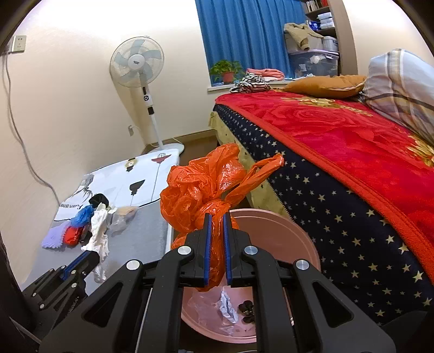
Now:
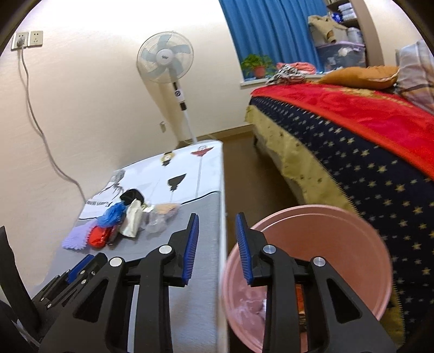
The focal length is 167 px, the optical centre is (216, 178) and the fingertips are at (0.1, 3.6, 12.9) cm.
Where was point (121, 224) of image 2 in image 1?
[90, 224]
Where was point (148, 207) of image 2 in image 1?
[111, 209]
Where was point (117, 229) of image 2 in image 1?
[87, 228]
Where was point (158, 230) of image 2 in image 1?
[119, 228]
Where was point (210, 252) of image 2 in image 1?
[158, 246]
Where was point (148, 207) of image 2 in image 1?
[112, 209]
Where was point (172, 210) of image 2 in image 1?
[130, 212]
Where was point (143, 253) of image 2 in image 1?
[108, 248]
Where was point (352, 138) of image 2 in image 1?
[284, 151]
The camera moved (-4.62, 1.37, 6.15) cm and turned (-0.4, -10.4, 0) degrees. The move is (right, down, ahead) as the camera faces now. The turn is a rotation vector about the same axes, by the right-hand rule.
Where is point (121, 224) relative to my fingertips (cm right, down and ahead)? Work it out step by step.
In image 1: (90, 224)
Lens distortion: too large to triangulate
Estimated depth: about 29.7 cm
Right of the camera: about -19.8 cm
Down from the camera: about 9.5 cm
Offset = (right, down, depth) - fingertips = (-19.8, 9.5, 29.7) - (0.1, 3.6, 12.9) = (-19.9, 5.9, 16.8) cm
Between the fingers? no
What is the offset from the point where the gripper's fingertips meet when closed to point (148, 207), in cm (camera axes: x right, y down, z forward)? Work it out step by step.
In image 1: (111, 209)
Lens distortion: too large to triangulate
Estimated depth: about 32.5 cm
Right of the camera: about -14.3 cm
Down from the camera: about 5.9 cm
Offset = (right, down, depth) - fingertips = (-14.3, 5.9, 32.5) - (0.1, 3.6, 12.9) = (-14.4, 2.3, 19.6) cm
Between the fingers? no
